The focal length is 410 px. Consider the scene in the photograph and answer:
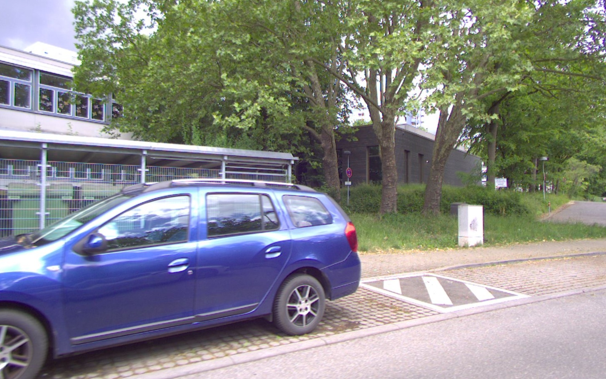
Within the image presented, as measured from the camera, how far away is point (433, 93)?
9.40 meters

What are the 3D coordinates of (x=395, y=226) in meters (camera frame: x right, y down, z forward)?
(3.03, 1.19, 13.82)

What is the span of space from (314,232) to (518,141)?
32.2 meters

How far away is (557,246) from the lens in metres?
11.4

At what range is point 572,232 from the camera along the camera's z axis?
568 inches

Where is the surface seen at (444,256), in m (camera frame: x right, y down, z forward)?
(3.01, 1.38, 9.00)

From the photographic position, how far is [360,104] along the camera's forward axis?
30.9m

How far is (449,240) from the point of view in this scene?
1124cm

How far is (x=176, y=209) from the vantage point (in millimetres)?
3966

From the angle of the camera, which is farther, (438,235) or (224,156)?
(438,235)

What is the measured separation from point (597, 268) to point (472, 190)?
1825 cm

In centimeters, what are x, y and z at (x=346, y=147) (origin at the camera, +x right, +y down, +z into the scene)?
(361, -340, 3456)

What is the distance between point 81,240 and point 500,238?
12.1 metres

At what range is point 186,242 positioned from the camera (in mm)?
3531

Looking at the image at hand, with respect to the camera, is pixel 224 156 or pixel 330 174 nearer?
pixel 224 156

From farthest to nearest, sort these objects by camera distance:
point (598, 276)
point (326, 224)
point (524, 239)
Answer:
point (524, 239) > point (598, 276) > point (326, 224)

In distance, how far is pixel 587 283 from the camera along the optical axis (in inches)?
278

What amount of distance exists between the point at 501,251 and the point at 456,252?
1.23m

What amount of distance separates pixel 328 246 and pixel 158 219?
79.4 inches

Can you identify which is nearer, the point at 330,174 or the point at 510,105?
the point at 330,174

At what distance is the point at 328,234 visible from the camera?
4.51m

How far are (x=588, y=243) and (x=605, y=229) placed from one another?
16.3 feet

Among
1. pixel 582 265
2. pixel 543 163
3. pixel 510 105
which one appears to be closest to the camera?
pixel 582 265
